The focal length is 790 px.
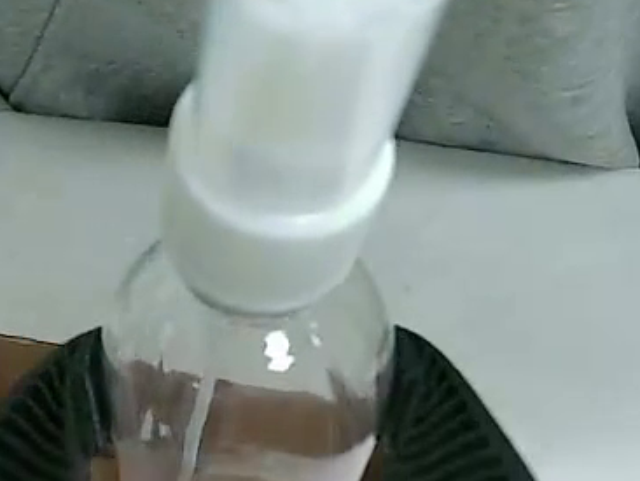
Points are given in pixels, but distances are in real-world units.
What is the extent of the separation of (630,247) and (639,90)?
70 mm

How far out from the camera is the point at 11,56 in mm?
366

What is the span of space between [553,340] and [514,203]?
0.08 meters

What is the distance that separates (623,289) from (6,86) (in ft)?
1.00

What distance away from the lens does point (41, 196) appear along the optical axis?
0.38 m

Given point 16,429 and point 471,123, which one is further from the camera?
point 471,123

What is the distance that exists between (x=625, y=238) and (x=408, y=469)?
0.28 meters

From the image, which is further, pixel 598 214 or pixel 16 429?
pixel 598 214

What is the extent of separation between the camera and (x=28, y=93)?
395mm

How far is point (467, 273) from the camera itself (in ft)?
1.12

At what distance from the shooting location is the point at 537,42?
0.30 m

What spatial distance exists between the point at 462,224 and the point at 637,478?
13.3 cm

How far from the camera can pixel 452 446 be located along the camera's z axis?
10.6 centimetres

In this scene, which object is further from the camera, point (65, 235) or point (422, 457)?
point (65, 235)

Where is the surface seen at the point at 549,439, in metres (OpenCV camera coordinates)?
(0.079, 0.069, 0.281)

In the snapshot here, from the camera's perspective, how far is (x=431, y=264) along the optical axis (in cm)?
34.6

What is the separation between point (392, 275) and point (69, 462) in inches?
9.73

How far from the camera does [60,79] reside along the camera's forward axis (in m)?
0.38

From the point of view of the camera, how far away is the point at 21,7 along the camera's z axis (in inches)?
12.97

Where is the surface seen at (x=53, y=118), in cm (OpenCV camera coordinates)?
(-14.5, -6.7, 41.9)

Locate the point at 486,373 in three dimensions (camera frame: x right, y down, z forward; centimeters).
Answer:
(6.2, 5.0, 30.2)
